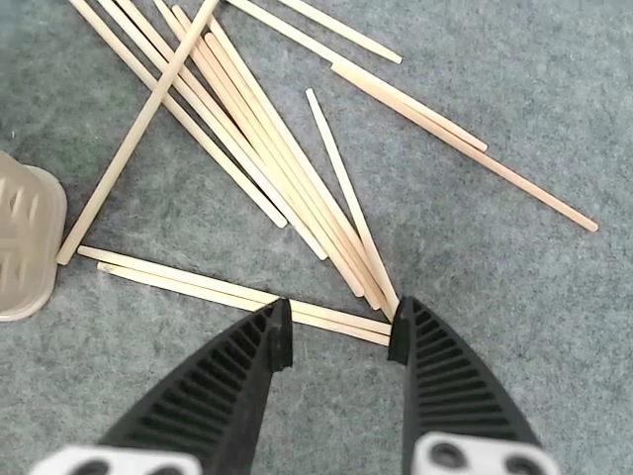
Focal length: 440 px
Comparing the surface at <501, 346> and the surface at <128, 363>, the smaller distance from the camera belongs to the surface at <128, 363>.
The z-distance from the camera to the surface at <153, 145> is 23.4 centimeters.
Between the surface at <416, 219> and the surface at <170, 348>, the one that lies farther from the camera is the surface at <416, 219>.
